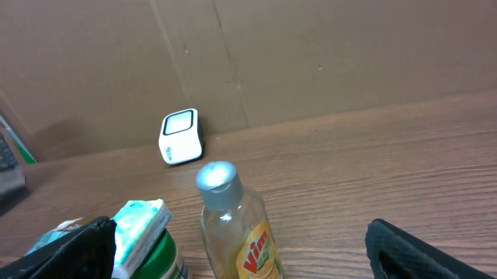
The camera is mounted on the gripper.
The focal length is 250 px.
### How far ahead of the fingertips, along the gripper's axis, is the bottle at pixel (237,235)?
6.7 centimetres

